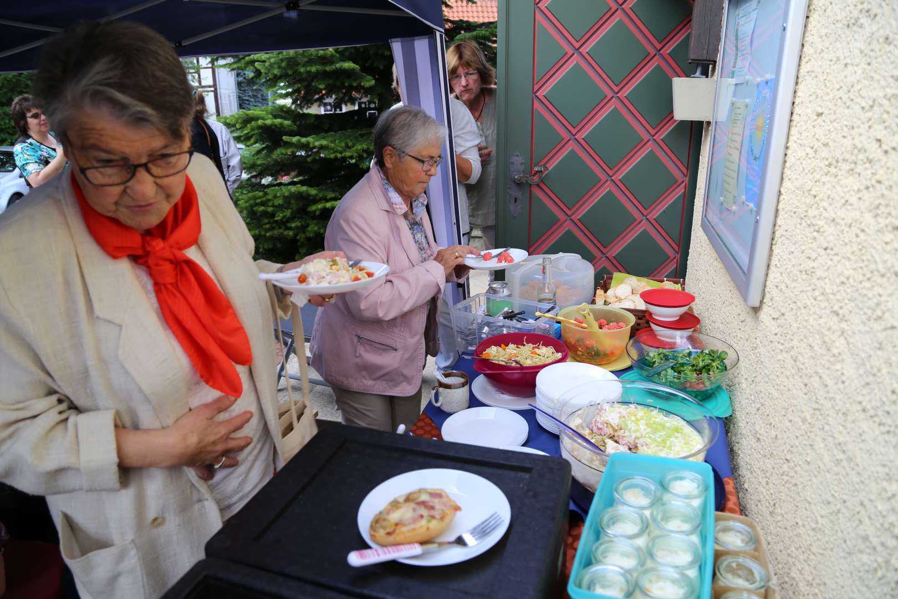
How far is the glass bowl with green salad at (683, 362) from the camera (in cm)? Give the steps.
Edge pixels: (629, 341), (728, 376)
Real size ≈ 35.6 cm
Size in pixels = √((728 − 629)² + (376 − 341)²) = 105 px
Focal length ≈ 560 px
Depth = focal length × real size / size in pixels = 560 × 35.6 / 105 = 189.9 cm
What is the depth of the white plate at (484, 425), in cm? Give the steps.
Edge pixels: (444, 421), (528, 431)
Real size ≈ 26.4 cm
Size in pixels = √((528 − 444)² + (431 − 421)²) = 85 px
Depth = focal length × real size / size in pixels = 560 × 26.4 / 85 = 173.9 cm
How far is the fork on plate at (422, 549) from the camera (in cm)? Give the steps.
Edge pixels: (347, 563), (503, 520)
Real size ≈ 23.2 cm
Size in pixels = √((503 − 347)² + (563 − 520)²) = 162 px
Depth = focal length × real size / size in pixels = 560 × 23.2 / 162 = 80.2 cm
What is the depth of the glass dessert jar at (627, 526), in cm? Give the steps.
Edge pixels: (600, 517), (648, 532)
Real size ≈ 9.4 cm
Size in pixels = √((648 − 600)² + (532 − 517)²) = 50 px
Depth = focal length × real size / size in pixels = 560 × 9.4 / 50 = 105.3 cm
